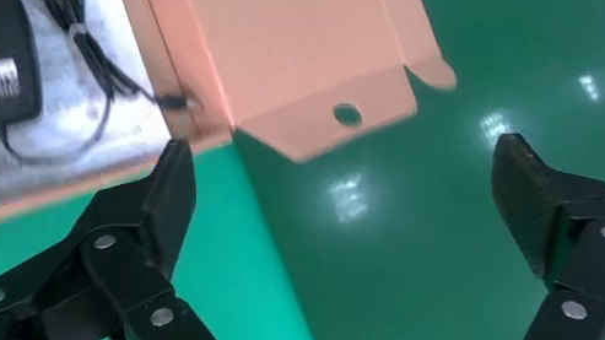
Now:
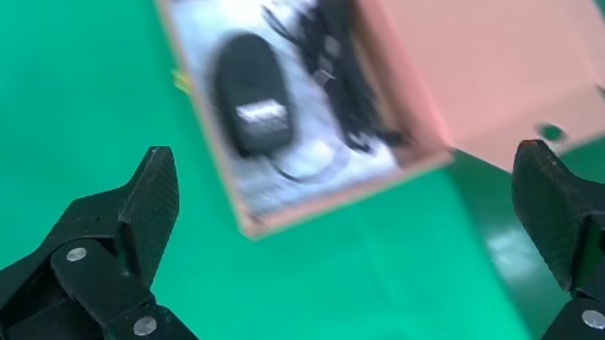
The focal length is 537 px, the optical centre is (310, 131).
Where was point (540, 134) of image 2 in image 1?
[336, 116]
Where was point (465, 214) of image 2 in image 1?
[251, 199]
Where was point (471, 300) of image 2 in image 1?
[248, 294]
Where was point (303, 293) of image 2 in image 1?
hidden
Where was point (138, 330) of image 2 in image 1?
on the gripper
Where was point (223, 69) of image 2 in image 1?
out of view
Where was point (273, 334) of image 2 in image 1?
out of view
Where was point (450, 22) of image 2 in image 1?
out of view
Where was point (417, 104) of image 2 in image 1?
[200, 74]
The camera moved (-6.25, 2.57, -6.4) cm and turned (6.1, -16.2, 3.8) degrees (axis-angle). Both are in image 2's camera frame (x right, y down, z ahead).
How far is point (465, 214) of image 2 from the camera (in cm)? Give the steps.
Match in image 1: (251, 199)
Lens distortion: small
Without the rotation = (251, 199) rotated by (-6.1, 16.2, -3.8) degrees = (411, 258)
Parallax in x = 411 - 465 = -54 px
Pixels from centre = 411 - 310 = 101 px
Depth = (focal length · move right - pixels from centre · move ahead) / parallax = (537 · (-6.25) - 101 · (-6.4)) / (-54) = (-3356.25 - (-646.4)) / (-54) = -2709.85 / (-54) = 50.2 cm
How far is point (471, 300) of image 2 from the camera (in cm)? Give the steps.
Match in image 1: (248, 294)
Lens distortion: small
Without the rotation = (248, 294) rotated by (-6.1, 16.2, -3.8) degrees = (415, 360)
Parallax in y = 360 - 300 = 60 px
Pixels from centre = 360 - 131 = 229 px
Depth = (focal length · move down - pixels from centre · move ahead) / parallax = (537 · 2.57 - 229 · (-6.4)) / 60 = (1380.09 - (-1465.6)) / 60 = 2845.69 / 60 = 47.4 cm
